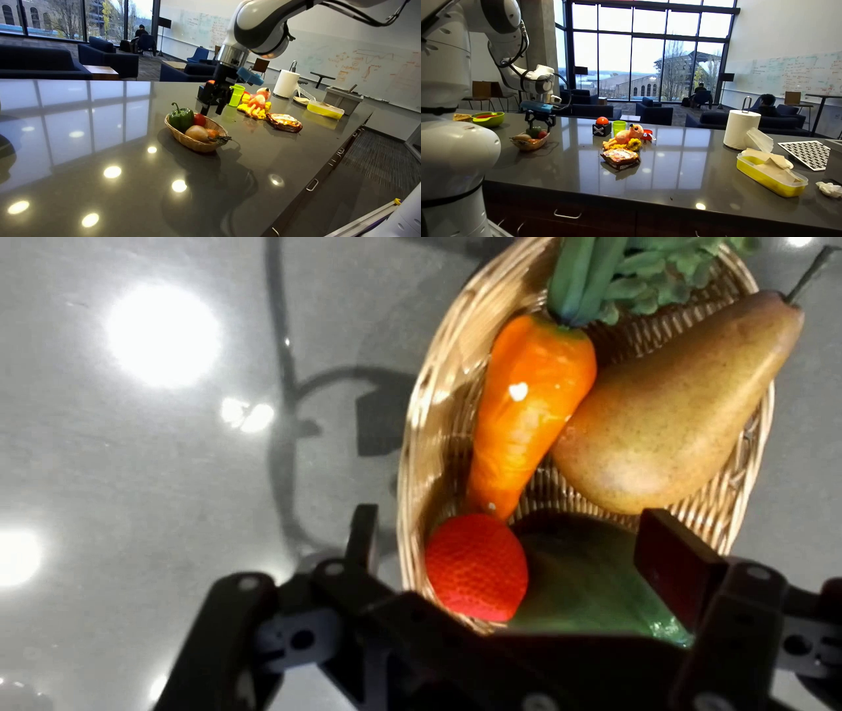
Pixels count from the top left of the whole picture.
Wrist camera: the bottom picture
How about the red dimpled fruit at x=477, y=565, does it exceed 3 centimeters across?
Answer:
yep
Depth estimate for the green pepper at x=580, y=573, please. Reply in plain English.
Answer:
Looks like 20.2 centimeters.
Measure the brownish pear at x=657, y=427 to the red dimpled fruit at x=477, y=565, straight line. Reply in plain English.
Answer:
Just about 8.9 centimeters.
Depth estimate for the orange carrot at x=526, y=401, please. Reply in plain English.
Answer:
About 18.8 centimeters.
